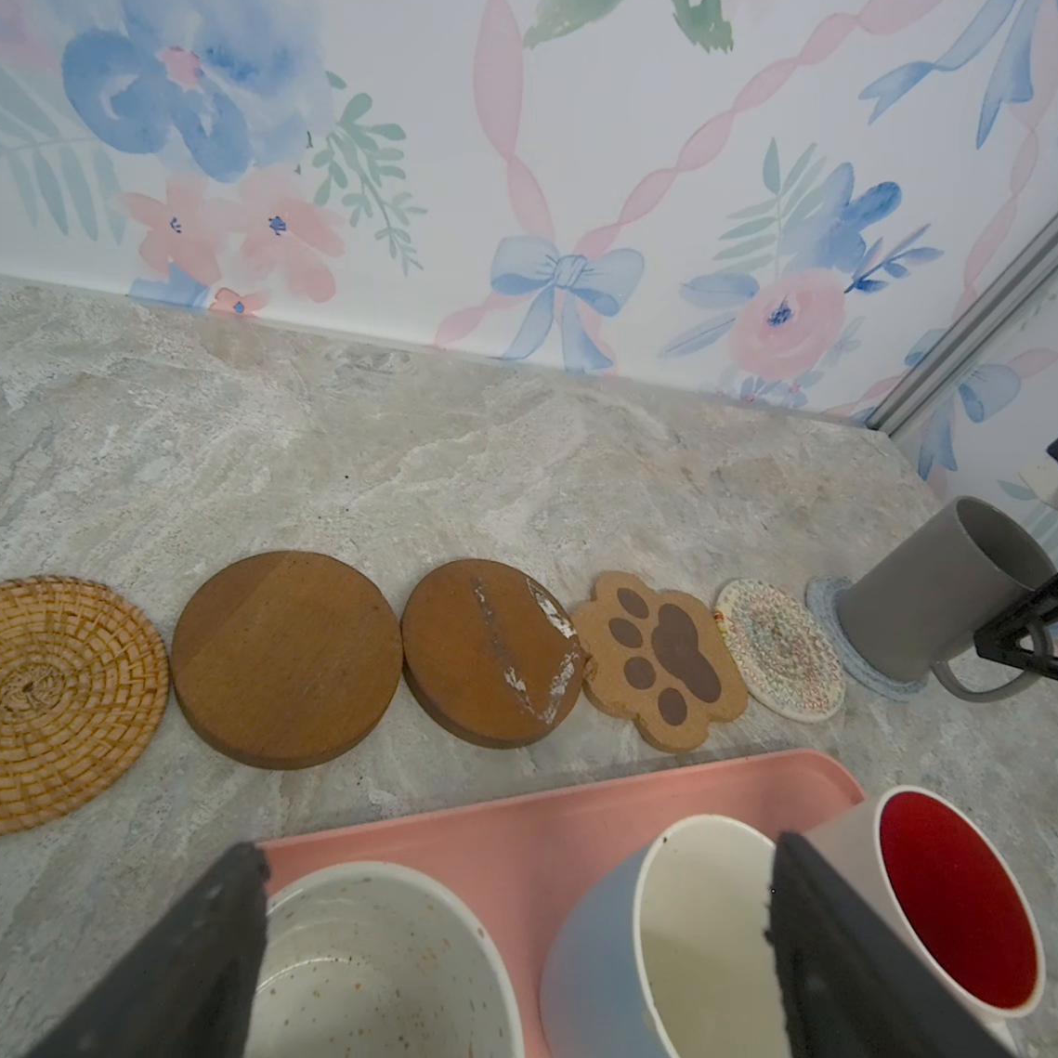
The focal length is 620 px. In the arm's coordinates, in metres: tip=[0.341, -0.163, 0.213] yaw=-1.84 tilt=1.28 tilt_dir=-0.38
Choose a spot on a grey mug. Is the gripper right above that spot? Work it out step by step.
Grey mug: pixel (919, 599)
Spot straight below the gripper: (318, 1050)
Error right in the image ~ 0.356 m
Error up in the image ~ 0.237 m
Image right, in the arm's axes = (cos(yaw), sin(yaw)) = (cos(-1.84), sin(-1.84)) = (-0.266, -0.964)
Image up, in the arm's axes = (-sin(yaw), cos(yaw)) = (0.964, -0.266)
Move = error right * image right + error up * image up = 0.356 * (-0.266, -0.964) + 0.237 * (0.964, -0.266) = (0.134, -0.406) m
New position = tip + move = (0.341, -0.163) + (0.134, -0.406) = (0.475, -0.569) m
Length of the move = sqrt(0.134**2 + (-0.406)**2) = 0.428 m
Lined up (within 0.02 m)? 0.428 >= 0.02, so no
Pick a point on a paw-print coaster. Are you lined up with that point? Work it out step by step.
Paw-print coaster: pixel (663, 659)
Spot straight below the gripper: (318, 1050)
Error right in the image ~ 0.171 m
Error up in the image ~ 0.183 m
Image right, in the arm's axes = (cos(yaw), sin(yaw)) = (cos(-1.84), sin(-1.84)) = (-0.266, -0.964)
Image up, in the arm's axes = (-sin(yaw), cos(yaw)) = (0.964, -0.266)
Move = error right * image right + error up * image up = 0.171 * (-0.266, -0.964) + 0.183 * (0.964, -0.266) = (0.131, -0.214) m
New position = tip + move = (0.341, -0.163) + (0.131, -0.214) = (0.472, -0.377) m
Length of the move = sqrt(0.131**2 + (-0.214)**2) = 0.251 m
Lined up (within 0.02 m)? 0.251 >= 0.02, so no
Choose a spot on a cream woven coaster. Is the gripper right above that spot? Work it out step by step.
Cream woven coaster: pixel (778, 647)
Spot straight below the gripper: (318, 1050)
Error right in the image ~ 0.265 m
Error up in the image ~ 0.211 m
Image right, in the arm's axes = (cos(yaw), sin(yaw)) = (cos(-1.84), sin(-1.84)) = (-0.266, -0.964)
Image up, in the arm's axes = (-sin(yaw), cos(yaw)) = (0.964, -0.266)
Move = error right * image right + error up * image up = 0.265 * (-0.266, -0.964) + 0.211 * (0.964, -0.266) = (0.133, -0.312) m
New position = tip + move = (0.341, -0.163) + (0.133, -0.312) = (0.474, -0.475) m
Length of the move = sqrt(0.133**2 + (-0.312)**2) = 0.339 m
Lined up (within 0.02 m)? 0.339 >= 0.02, so no
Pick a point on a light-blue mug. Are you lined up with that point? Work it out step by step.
Light-blue mug: pixel (667, 948)
Spot straight below the gripper: (318, 1050)
Error right in the image ~ 0.134 m
Error up in the image ~ 0.033 m
Image right, in the arm's axes = (cos(yaw), sin(yaw)) = (cos(-1.84), sin(-1.84)) = (-0.266, -0.964)
Image up, in the arm's axes = (-sin(yaw), cos(yaw)) = (0.964, -0.266)
Move = error right * image right + error up * image up = 0.134 * (-0.266, -0.964) + 0.033 * (0.964, -0.266) = (-0.004, -0.138) m
New position = tip + move = (0.341, -0.163) + (-0.004, -0.138) = (0.337, -0.301) m
Length of the move = sqrt((-0.004)**2 + (-0.138)**2) = 0.138 m
Lined up (within 0.02 m)? 0.138 >= 0.02, so no
